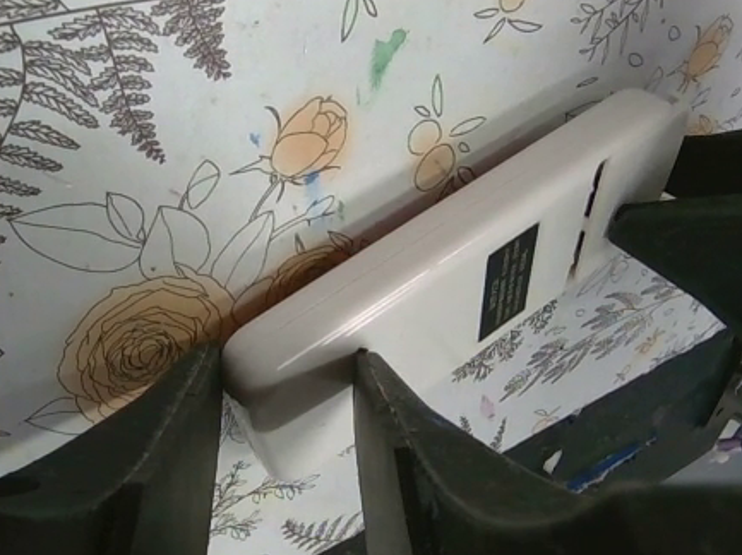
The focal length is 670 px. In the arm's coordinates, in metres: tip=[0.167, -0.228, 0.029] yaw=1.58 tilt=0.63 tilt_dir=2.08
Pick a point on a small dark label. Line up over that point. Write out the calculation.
Small dark label: at (509, 266)
Spot straight below the gripper: (287, 363)
Error right in the picture: about 0.057 m
Error up in the picture: about 0.010 m
Picture right, in the arm's axes = (cos(yaw), sin(yaw)) = (cos(1.58), sin(1.58)) = (-0.009, 1.000)
Picture up, in the arm's axes = (-sin(yaw), cos(yaw)) = (-1.000, -0.009)
Move = error right * picture right + error up * picture up = 0.057 * (-0.009, 1.000) + 0.010 * (-1.000, -0.009) = (-0.011, 0.057) m
Goal = tip + move = (0.167, -0.228) + (-0.011, 0.057) = (0.156, -0.171) m
Distance to move = sqrt((-0.011)^2 + 0.057^2) = 0.058 m
Lined up before the move (within 0.02 m)? 0.058 >= 0.02, so no
